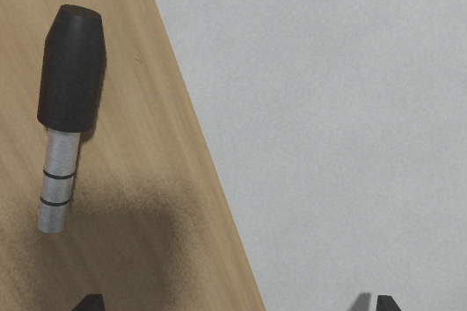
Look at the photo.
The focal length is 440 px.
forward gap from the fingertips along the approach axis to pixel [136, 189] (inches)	0.3
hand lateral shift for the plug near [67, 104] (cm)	3.2 to the left
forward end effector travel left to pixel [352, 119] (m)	0.006
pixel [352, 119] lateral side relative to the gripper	right
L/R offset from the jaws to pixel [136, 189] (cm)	2.5 to the left
